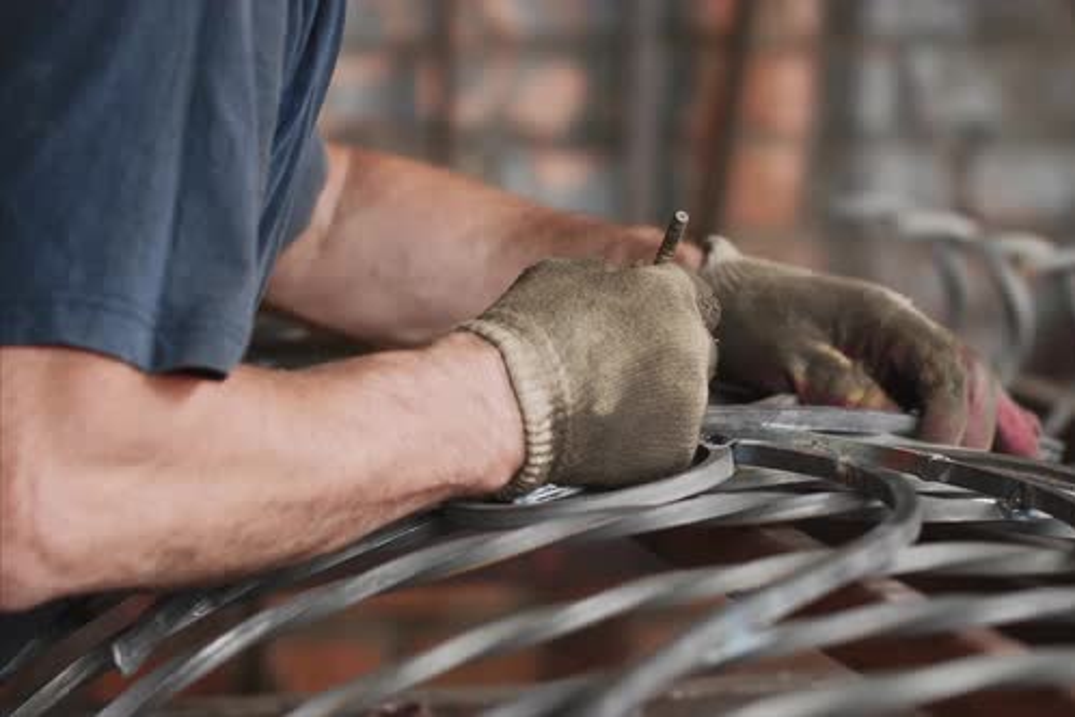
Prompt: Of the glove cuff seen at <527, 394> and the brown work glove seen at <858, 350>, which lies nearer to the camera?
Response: The glove cuff.

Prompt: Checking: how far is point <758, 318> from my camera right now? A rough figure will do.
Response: Around 130 cm.

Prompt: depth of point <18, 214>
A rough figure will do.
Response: Around 99 cm.

